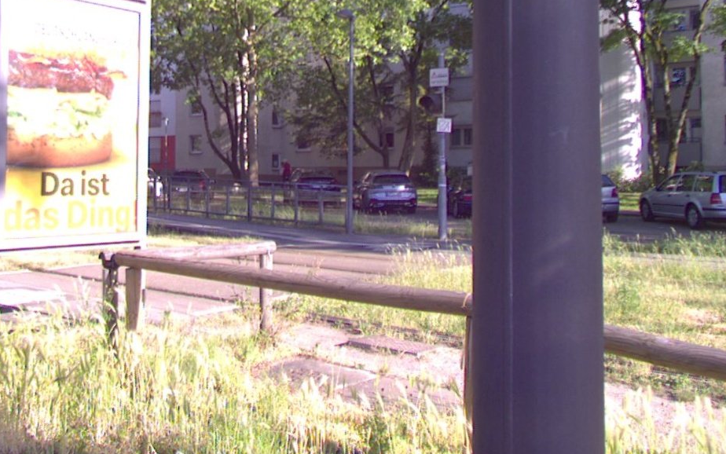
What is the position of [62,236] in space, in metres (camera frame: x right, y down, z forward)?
(-2.14, 0.07, 5.38)

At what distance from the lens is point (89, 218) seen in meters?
5.65

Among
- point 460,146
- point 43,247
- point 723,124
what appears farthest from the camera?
point 460,146

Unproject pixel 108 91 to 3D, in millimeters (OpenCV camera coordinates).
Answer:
(-1931, -991, 5705)

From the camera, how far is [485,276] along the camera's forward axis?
405 inches

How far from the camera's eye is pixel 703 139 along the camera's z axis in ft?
136

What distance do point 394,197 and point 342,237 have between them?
34.1 feet

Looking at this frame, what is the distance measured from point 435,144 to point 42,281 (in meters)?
39.9

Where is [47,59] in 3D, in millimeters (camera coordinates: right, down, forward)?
(-2251, -1157, 5287)

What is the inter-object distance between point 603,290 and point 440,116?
1561 inches

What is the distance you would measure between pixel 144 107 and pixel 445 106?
4246 centimetres

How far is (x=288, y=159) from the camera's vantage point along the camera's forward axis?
174 feet

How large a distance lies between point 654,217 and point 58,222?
20.8 m

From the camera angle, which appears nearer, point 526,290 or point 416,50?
point 526,290

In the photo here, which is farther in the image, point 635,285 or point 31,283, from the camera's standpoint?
point 635,285

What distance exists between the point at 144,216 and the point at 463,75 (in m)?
36.6

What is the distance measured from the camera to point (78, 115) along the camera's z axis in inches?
217

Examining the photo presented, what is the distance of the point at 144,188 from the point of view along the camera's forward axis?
6016 mm

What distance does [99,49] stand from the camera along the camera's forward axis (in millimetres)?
5629

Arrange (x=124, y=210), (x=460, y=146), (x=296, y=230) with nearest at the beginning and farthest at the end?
(x=124, y=210), (x=296, y=230), (x=460, y=146)

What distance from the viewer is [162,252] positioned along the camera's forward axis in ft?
16.3

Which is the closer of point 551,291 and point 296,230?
point 551,291

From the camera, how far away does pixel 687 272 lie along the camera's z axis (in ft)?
35.3
